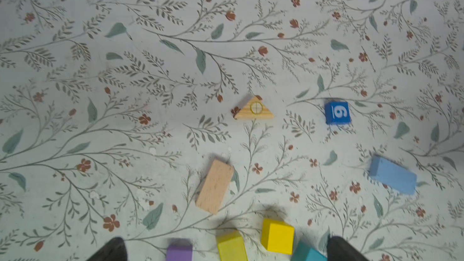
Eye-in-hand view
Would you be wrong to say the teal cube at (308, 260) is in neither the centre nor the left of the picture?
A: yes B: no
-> B
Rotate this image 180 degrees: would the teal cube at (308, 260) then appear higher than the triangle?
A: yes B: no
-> A
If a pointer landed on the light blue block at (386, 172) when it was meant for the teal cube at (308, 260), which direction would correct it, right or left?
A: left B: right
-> A
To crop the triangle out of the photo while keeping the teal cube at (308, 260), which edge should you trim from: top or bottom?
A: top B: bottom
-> A
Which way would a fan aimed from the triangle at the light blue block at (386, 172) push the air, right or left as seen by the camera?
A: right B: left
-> A
